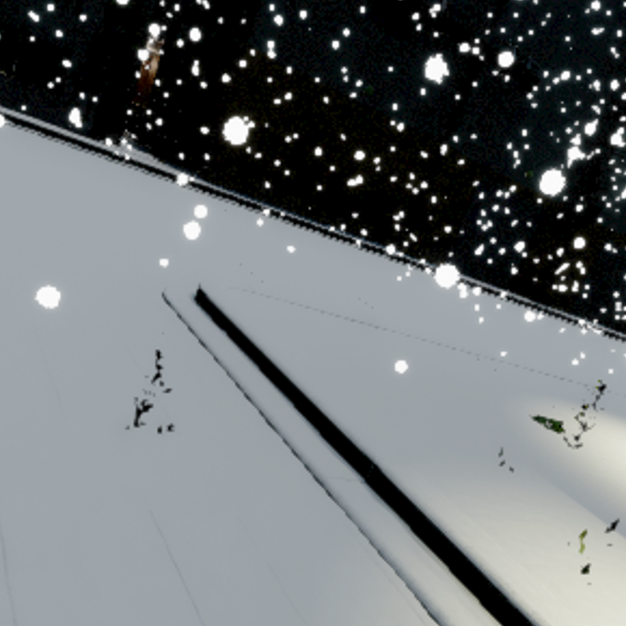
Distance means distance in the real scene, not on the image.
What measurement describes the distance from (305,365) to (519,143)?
30138 mm

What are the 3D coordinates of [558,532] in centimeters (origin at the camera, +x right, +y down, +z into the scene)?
(195, 175, 522)

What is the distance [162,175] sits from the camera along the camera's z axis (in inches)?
976

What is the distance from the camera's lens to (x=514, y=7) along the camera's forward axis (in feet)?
103

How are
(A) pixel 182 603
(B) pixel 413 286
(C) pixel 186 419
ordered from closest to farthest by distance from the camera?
1. (A) pixel 182 603
2. (C) pixel 186 419
3. (B) pixel 413 286

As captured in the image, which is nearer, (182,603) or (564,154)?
(182,603)

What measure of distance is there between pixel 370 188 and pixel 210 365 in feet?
84.3

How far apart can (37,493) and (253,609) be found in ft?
4.41

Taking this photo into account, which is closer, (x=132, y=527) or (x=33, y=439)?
(x=132, y=527)

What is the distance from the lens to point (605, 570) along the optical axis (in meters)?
4.81

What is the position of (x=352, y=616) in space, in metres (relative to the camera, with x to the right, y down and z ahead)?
(0.22, 1.67, 3.56)

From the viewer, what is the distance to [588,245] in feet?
127

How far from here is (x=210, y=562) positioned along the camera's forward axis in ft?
11.8

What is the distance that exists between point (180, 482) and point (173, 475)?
0.09 meters

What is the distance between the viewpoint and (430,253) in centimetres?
3432

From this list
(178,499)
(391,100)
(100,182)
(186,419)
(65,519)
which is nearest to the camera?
(65,519)

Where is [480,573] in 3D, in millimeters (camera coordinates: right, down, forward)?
(1059, 1649, 4129)

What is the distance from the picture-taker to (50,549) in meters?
3.23

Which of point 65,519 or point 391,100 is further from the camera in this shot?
point 391,100

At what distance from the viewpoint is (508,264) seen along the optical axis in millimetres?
37178

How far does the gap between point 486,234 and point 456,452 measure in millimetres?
30908

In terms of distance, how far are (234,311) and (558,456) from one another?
4.06 meters

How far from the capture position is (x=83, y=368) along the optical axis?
5.63m
